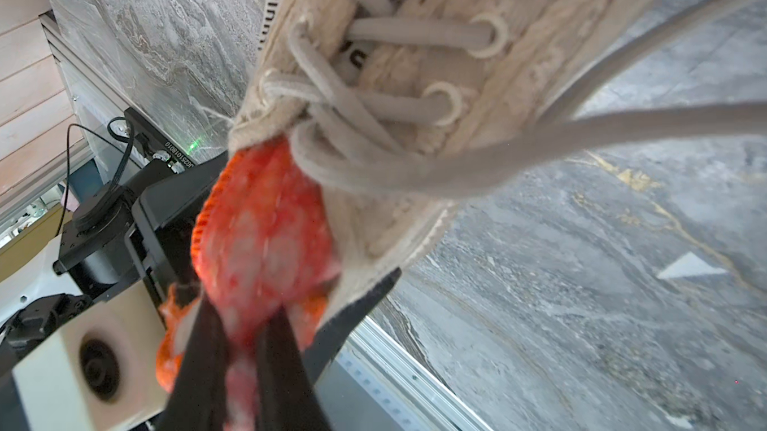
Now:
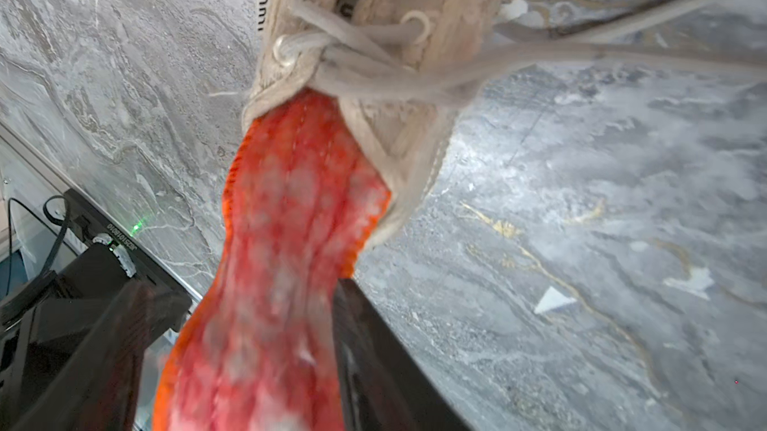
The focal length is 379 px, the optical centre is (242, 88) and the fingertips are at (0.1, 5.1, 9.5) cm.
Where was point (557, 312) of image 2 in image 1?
[692, 281]
